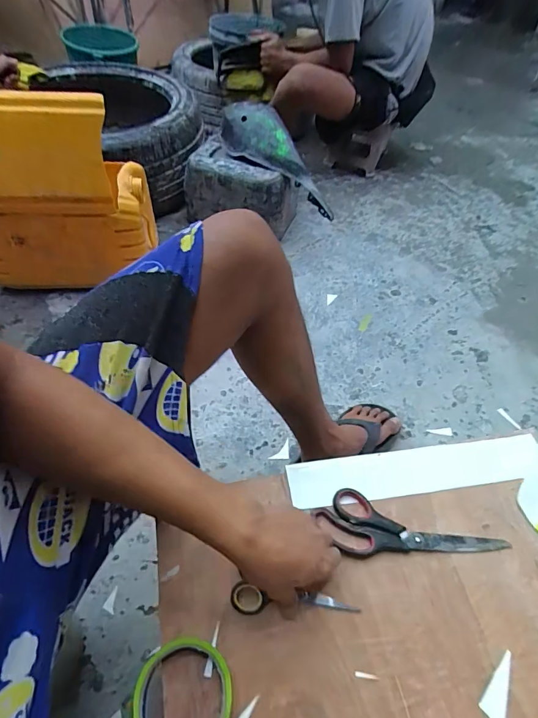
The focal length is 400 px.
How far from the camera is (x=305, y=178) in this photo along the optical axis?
1.104 metres

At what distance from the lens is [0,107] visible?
733 mm

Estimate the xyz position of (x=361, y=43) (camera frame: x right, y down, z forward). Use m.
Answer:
(0.292, -0.996, 1.261)

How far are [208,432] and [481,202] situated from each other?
1.317 m

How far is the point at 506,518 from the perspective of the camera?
0.508 m

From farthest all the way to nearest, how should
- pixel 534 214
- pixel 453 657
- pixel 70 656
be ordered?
pixel 534 214
pixel 70 656
pixel 453 657

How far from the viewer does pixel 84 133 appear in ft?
2.560

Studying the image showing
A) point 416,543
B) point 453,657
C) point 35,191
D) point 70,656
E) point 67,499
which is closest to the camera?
point 67,499

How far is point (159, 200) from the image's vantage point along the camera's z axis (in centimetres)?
123.7

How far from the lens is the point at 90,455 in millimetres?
296

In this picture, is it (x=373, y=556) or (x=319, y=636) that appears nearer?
(x=319, y=636)

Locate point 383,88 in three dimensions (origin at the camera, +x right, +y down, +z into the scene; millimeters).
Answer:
(378, -893, 1319)

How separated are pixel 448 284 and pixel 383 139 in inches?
26.06

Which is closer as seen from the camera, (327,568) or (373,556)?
(327,568)

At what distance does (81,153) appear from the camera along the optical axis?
31.87 inches

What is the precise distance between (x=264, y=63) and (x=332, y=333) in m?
1.062

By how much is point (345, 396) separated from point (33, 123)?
2.712 ft

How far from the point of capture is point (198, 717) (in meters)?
0.375

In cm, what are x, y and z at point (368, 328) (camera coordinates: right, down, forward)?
(25.8, -8.0, 103.6)

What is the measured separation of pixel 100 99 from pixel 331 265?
27.17 inches

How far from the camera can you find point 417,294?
3.700 ft

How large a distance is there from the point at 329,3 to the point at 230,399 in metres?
1.381

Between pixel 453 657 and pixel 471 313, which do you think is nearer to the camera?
pixel 453 657
